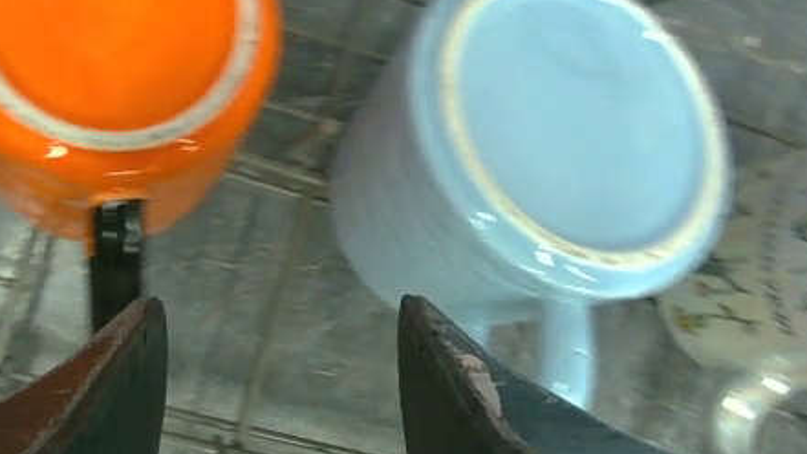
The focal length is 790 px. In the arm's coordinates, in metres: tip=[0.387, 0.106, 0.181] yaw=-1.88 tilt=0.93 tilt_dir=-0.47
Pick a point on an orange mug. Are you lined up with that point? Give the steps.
Orange mug: at (103, 28)
Where the gripper would land if it went straight down: (196, 274)
Gap right in the picture: about -0.033 m
Gap up in the picture: about 0.064 m
Picture right, in the arm's axes = (cos(yaw), sin(yaw)) = (cos(-1.88), sin(-1.88)) = (-0.304, -0.953)
Picture up, in the arm's axes = (-sin(yaw), cos(yaw)) = (0.953, -0.304)
Move = gap right * picture right + gap up * picture up = -0.033 * (-0.304, -0.953) + 0.064 * (0.953, -0.304) = (0.071, 0.012) m
Goal = tip + move = (0.387, 0.106) + (0.071, 0.012) = (0.458, 0.118) m
Length of the move = sqrt(0.071^2 + 0.012^2) = 0.072 m
Lined up (within 0.02 m)? 0.072 >= 0.02, so no
